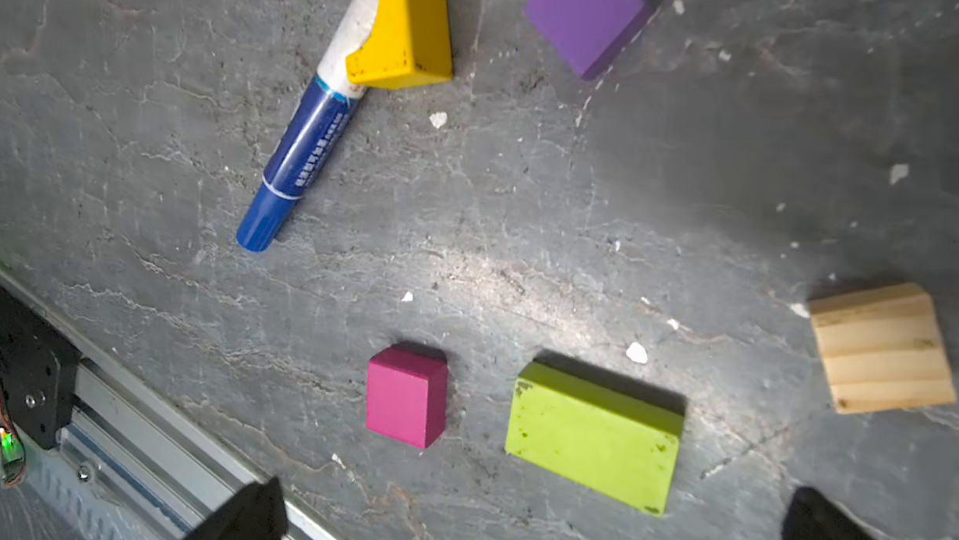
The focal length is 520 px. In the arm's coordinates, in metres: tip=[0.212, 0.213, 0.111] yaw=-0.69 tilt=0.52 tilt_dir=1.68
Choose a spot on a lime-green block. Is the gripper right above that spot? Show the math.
Lime-green block: pixel (592, 438)
Where the gripper would land: (636, 329)
Error right in the image: about -0.012 m
Error up in the image: about -0.034 m
Image right, in the arm's axes = (cos(yaw), sin(yaw)) = (cos(-0.69), sin(-0.69)) = (0.771, -0.637)
Image up, in the arm's axes = (-sin(yaw), cos(yaw)) = (0.637, 0.771)
Move = error right * image right + error up * image up = -0.012 * (0.771, -0.637) + (-0.034) * (0.637, 0.771) = (-0.031, -0.019) m
New position = tip + move = (0.212, 0.213) + (-0.031, -0.019) = (0.181, 0.194) m
Length of the move = sqrt((-0.031)^2 + (-0.019)^2) = 0.036 m
Lined up (within 0.02 m)? 0.036 >= 0.02, so no
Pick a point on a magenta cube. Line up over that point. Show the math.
Magenta cube: pixel (408, 397)
Where the gripper would land: (636, 329)
Error right in the image: about -0.088 m
Error up in the image: about -0.033 m
Image right, in the arm's axes = (cos(yaw), sin(yaw)) = (cos(-0.69), sin(-0.69)) = (0.771, -0.637)
Image up, in the arm's axes = (-sin(yaw), cos(yaw)) = (0.637, 0.771)
Move = error right * image right + error up * image up = -0.088 * (0.771, -0.637) + (-0.033) * (0.637, 0.771) = (-0.089, 0.031) m
New position = tip + move = (0.212, 0.213) + (-0.089, 0.031) = (0.123, 0.244) m
Length of the move = sqrt((-0.089)^2 + 0.031^2) = 0.094 m
Already lined up (within 0.02 m)? 0.094 >= 0.02, so no
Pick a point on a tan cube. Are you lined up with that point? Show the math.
Tan cube: pixel (881, 349)
Where the gripper would land: (636, 329)
Error right in the image: about 0.072 m
Error up in the image: about 0.007 m (measured parallel to the ground, though from here the point appears below the landing spot)
Image right, in the arm's axes = (cos(yaw), sin(yaw)) = (cos(-0.69), sin(-0.69)) = (0.771, -0.637)
Image up, in the arm's axes = (-sin(yaw), cos(yaw)) = (0.637, 0.771)
Move = error right * image right + error up * image up = 0.072 * (0.771, -0.637) + 0.007 * (0.637, 0.771) = (0.060, -0.040) m
New position = tip + move = (0.212, 0.213) + (0.060, -0.040) = (0.272, 0.173) m
Length of the move = sqrt(0.060^2 + (-0.040)^2) = 0.072 m
Lined up (within 0.02 m)? 0.072 >= 0.02, so no
